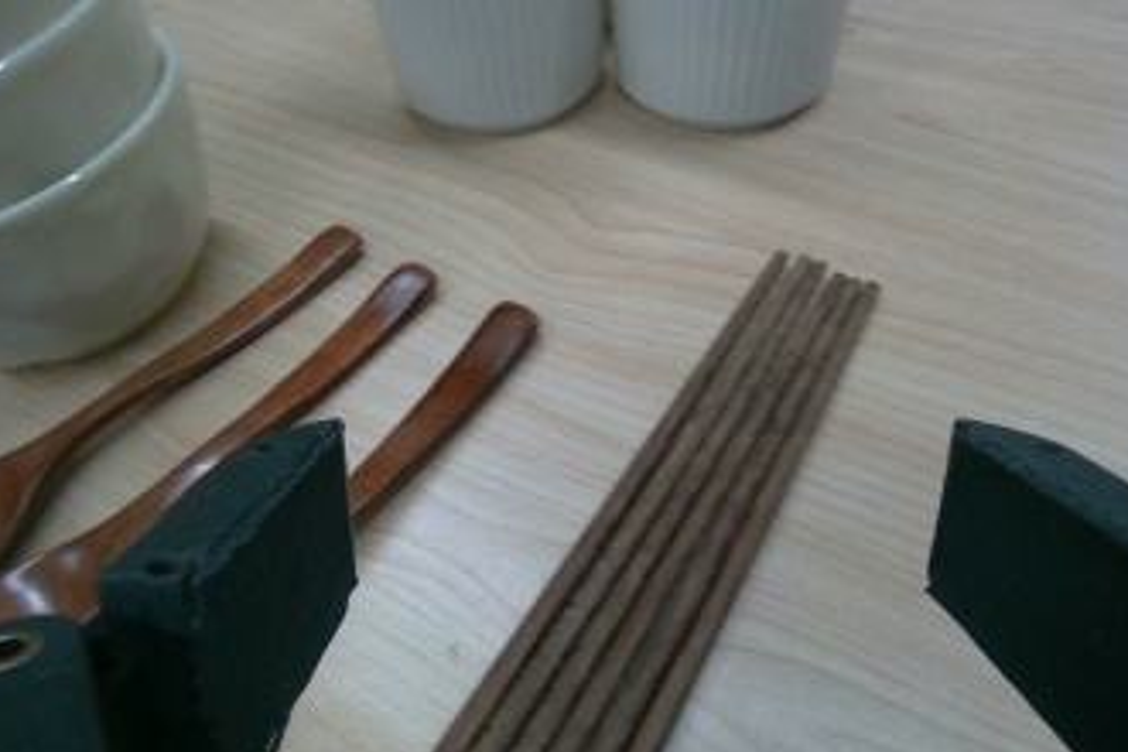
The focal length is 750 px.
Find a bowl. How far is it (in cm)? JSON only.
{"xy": [35, 282], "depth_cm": 18.3}
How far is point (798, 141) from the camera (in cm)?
27.1
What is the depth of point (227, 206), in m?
0.270
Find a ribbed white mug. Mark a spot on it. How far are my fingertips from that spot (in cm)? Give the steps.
Where the fingertips would meet: pixel (634, 453), depth ≈ 11.2 cm
Ribbed white mug: pixel (493, 59), depth ≈ 25.7 cm
Ahead = object depth − fingertip depth = 25.7 − 11.2 = 14.5 cm
Right of the fingertips ≈ -3.7 cm
Down from the fingertips ≈ -12.8 cm
Distance = √(ahead² + right² + down²) = √(14.5² + (-3.7)² + (-12.8)²) = 19.7 cm
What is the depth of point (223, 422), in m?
0.210
